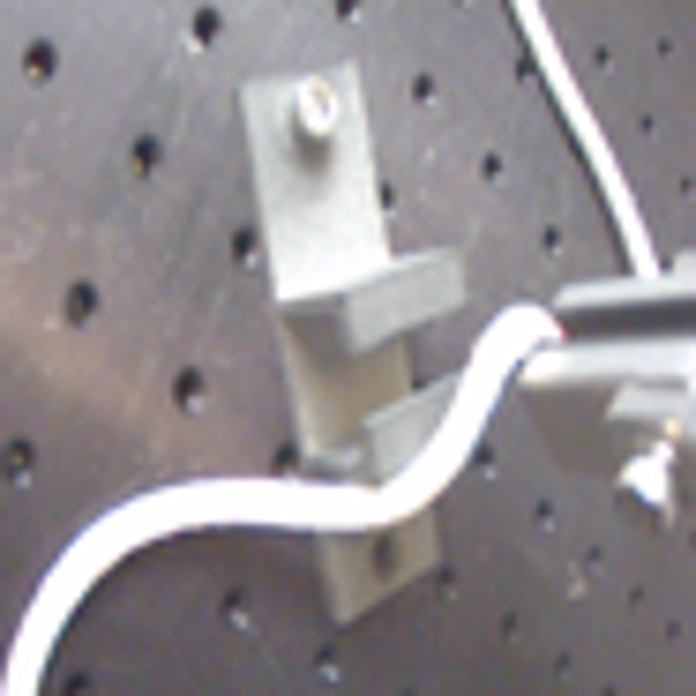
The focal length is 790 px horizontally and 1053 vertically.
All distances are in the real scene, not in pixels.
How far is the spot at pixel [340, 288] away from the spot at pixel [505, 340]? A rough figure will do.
around 33 millimetres
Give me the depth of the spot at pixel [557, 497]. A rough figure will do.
around 205 millimetres
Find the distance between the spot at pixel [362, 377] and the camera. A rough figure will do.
around 168 millimetres
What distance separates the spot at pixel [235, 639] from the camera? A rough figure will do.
around 155 millimetres
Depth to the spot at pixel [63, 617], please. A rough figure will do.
around 137 millimetres
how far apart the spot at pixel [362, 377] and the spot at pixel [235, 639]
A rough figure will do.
around 49 millimetres
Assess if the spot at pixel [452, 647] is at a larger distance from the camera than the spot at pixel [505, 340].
yes
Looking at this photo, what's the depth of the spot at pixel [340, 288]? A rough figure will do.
around 144 millimetres
